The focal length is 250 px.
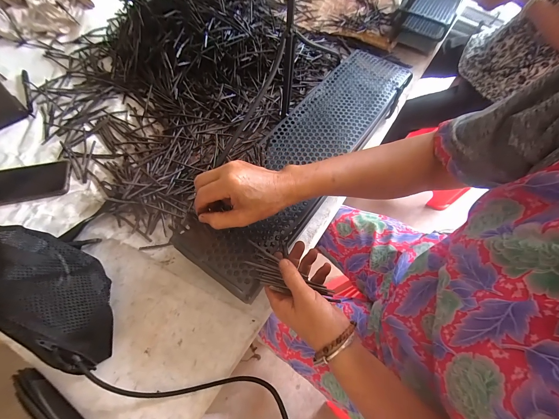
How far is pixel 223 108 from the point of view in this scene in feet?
1.81

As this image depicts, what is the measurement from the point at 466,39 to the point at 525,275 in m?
1.16

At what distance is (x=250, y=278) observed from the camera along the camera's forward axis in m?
0.32

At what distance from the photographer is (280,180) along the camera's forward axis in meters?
0.30

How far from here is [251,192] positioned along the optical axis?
0.28 metres

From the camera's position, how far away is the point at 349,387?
9.71 inches

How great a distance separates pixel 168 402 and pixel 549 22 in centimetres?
120.3

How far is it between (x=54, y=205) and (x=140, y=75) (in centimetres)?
35.1

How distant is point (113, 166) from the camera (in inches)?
19.12

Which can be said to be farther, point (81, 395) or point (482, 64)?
point (482, 64)

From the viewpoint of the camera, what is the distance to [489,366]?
0.21 meters

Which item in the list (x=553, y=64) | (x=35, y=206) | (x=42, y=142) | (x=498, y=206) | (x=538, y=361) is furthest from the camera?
(x=553, y=64)

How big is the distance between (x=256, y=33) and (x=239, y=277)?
640 millimetres

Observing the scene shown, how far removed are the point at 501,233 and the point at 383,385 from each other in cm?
19.1

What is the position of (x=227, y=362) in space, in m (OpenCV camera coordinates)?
(-0.073, 0.215, 0.344)

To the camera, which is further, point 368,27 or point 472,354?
point 368,27

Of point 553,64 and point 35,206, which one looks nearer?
point 35,206

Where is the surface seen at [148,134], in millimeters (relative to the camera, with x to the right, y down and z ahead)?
(-283, -163, 532)

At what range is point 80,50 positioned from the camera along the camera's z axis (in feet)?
2.07

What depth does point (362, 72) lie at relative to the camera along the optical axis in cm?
55.0

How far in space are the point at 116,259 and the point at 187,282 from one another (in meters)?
0.13

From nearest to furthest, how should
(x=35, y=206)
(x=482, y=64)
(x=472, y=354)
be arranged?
1. (x=472, y=354)
2. (x=35, y=206)
3. (x=482, y=64)

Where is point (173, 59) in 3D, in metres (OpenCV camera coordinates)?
(-0.242, -0.343, 0.561)
